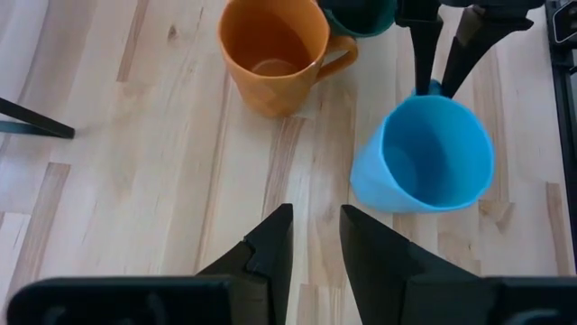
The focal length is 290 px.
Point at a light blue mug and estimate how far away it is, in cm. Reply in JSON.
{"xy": [424, 165], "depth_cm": 28.1}
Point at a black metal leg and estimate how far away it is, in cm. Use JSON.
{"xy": [41, 125], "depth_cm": 25.7}
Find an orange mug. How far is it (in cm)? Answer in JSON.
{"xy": [277, 41], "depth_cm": 29.3}
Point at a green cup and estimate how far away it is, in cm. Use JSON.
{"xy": [363, 22], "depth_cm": 24.1}
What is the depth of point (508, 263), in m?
0.289
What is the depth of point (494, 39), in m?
0.190
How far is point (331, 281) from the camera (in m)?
0.278
